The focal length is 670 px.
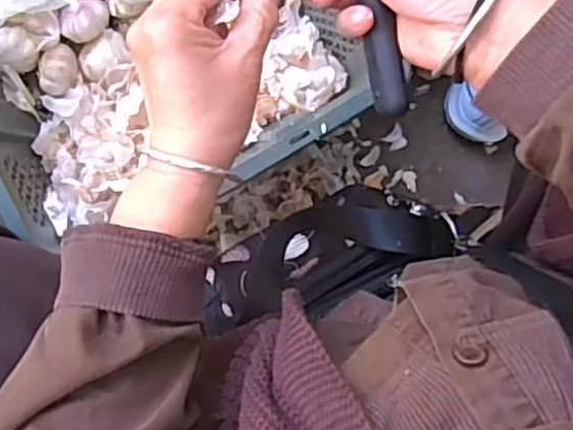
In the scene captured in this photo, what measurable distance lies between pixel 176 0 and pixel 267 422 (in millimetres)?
202

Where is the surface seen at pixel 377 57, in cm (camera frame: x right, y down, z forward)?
(4.7, -8.6, 36.8)

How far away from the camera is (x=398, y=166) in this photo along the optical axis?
83.3cm

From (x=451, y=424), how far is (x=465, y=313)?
52 mm

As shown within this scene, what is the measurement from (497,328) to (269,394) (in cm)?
10.7

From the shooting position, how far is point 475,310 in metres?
0.339

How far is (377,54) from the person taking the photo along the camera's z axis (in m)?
0.368

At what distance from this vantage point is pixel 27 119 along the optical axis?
60.7 centimetres

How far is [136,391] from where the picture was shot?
12.82 inches

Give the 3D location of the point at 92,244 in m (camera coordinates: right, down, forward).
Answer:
(-0.098, 0.015, 0.331)

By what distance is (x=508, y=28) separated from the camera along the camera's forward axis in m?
0.323

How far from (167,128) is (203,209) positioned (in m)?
0.045

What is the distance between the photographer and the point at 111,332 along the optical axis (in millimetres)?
324

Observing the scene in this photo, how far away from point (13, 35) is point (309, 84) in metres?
0.281

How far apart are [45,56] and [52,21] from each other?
0.038m

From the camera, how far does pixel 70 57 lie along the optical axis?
61.1 centimetres

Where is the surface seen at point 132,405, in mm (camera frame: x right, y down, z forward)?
(-75, 89, 325)

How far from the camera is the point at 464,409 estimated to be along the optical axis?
0.309m
